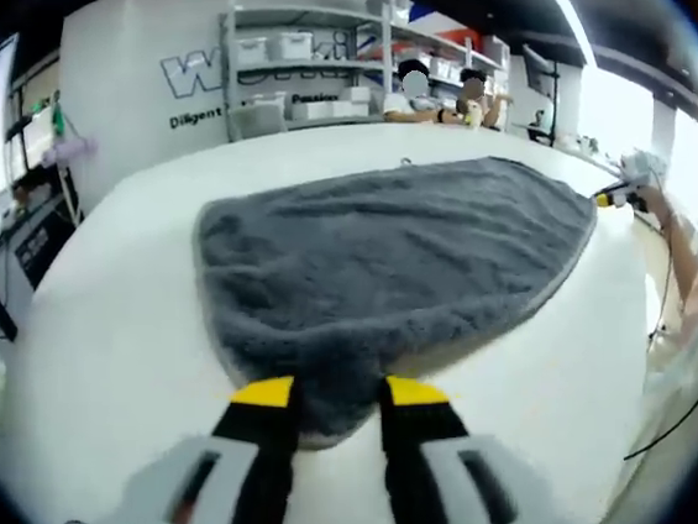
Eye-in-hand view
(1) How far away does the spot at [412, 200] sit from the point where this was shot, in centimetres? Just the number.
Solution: 27.0
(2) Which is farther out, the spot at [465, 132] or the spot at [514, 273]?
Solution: spot at [465, 132]
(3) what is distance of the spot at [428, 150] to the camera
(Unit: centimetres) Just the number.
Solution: 58.6
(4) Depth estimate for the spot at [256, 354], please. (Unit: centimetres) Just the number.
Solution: 11.7
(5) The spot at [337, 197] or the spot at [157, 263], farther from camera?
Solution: spot at [337, 197]
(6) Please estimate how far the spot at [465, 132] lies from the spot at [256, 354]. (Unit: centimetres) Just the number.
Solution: 127.4
